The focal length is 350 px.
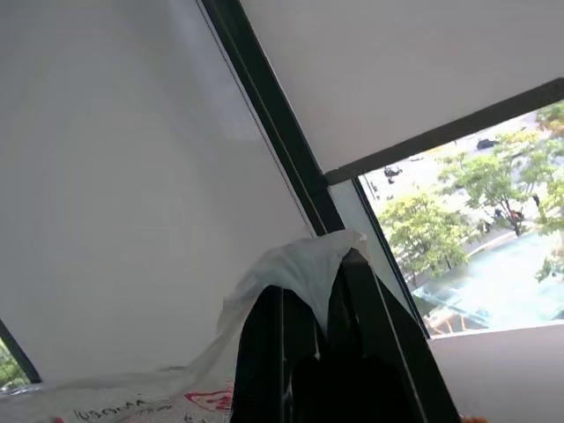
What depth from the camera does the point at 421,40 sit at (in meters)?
0.526

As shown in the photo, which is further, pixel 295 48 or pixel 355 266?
pixel 295 48

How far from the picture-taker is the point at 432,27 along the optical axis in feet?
1.676

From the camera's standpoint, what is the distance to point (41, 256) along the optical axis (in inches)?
31.99

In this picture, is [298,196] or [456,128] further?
[298,196]

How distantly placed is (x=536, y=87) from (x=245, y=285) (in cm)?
54.6

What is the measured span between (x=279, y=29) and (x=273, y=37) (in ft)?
0.063

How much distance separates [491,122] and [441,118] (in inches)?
3.03

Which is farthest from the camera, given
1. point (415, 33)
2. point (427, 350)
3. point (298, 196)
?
point (298, 196)

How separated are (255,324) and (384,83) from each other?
0.600 m

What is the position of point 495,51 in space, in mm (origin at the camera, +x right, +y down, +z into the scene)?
(304, -223, 478)

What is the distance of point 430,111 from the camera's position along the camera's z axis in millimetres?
565

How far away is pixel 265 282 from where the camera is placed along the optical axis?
80 millimetres

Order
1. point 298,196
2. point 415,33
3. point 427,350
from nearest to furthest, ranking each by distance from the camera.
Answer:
point 427,350 → point 415,33 → point 298,196

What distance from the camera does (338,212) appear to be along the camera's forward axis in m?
0.736

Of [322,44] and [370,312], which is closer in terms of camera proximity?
[370,312]

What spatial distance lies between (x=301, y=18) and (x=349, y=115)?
190mm

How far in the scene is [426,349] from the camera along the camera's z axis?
64 millimetres

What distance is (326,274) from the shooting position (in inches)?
2.97

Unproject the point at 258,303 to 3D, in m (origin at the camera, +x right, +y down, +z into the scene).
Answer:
(-0.004, 0.020, 0.074)

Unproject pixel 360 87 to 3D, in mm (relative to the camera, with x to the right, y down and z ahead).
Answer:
(148, -219, 613)

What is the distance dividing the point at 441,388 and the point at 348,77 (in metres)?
0.627

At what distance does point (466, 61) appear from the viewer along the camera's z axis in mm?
504
